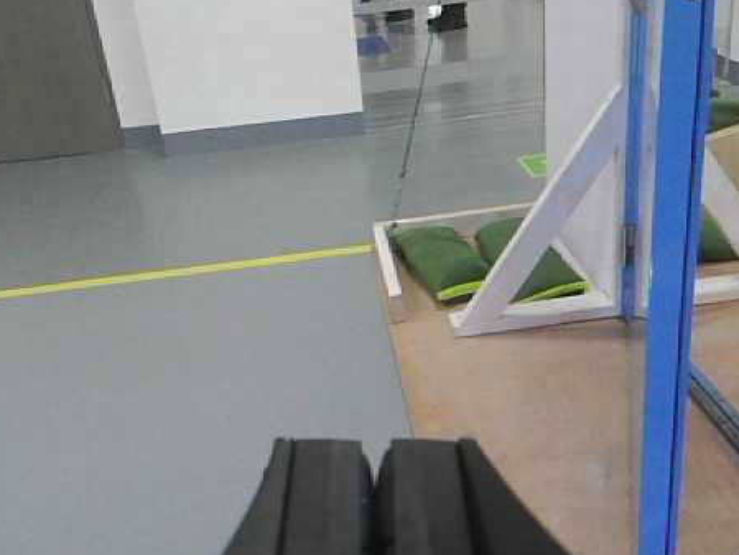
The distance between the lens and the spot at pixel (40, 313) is 7.9 ft.
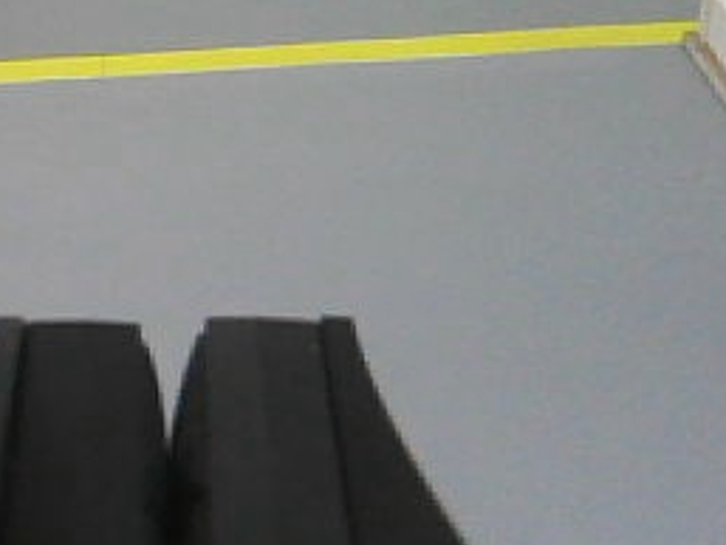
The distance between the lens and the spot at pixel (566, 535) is 4.0 ft.
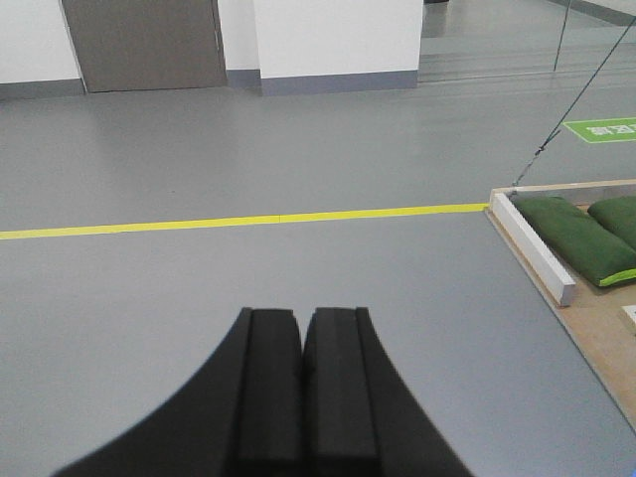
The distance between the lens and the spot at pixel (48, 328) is 4.5 ft.
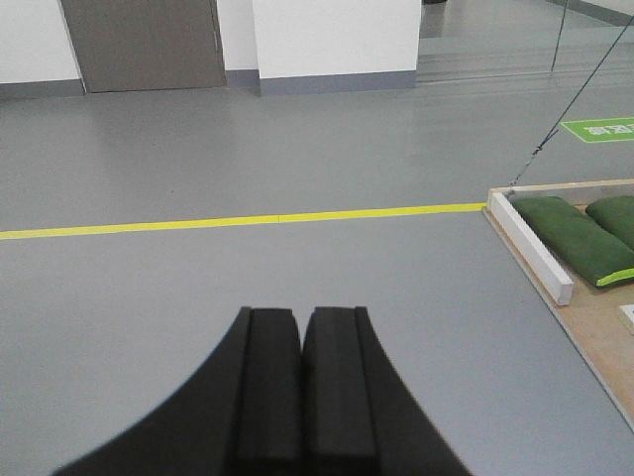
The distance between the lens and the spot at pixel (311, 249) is 5.4 ft.
